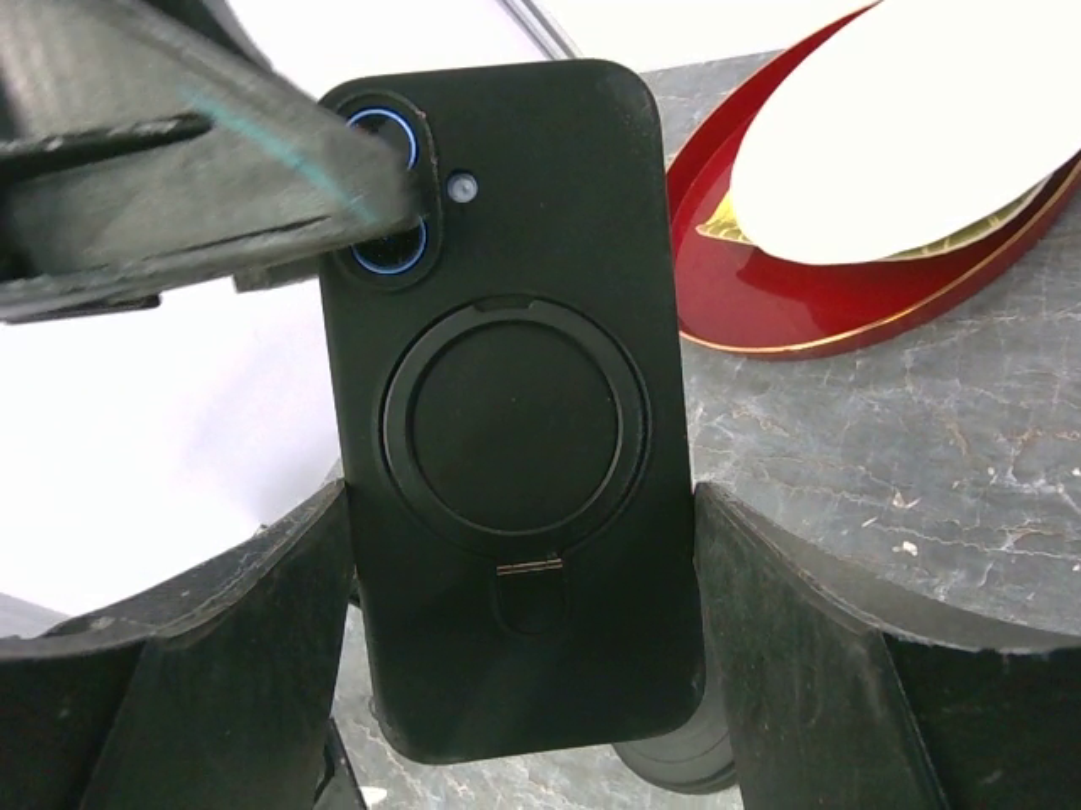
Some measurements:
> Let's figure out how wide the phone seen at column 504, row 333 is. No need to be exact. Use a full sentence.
To fit around the phone seen at column 504, row 333, the fingers should spread 0.07 metres.
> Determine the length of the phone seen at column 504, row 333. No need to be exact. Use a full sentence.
From one end to the other, the phone seen at column 504, row 333 is roughly 0.14 metres.
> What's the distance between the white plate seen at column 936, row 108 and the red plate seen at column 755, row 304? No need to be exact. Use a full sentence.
In the real scene, the white plate seen at column 936, row 108 and the red plate seen at column 755, row 304 are separated by 0.15 metres, point to point.
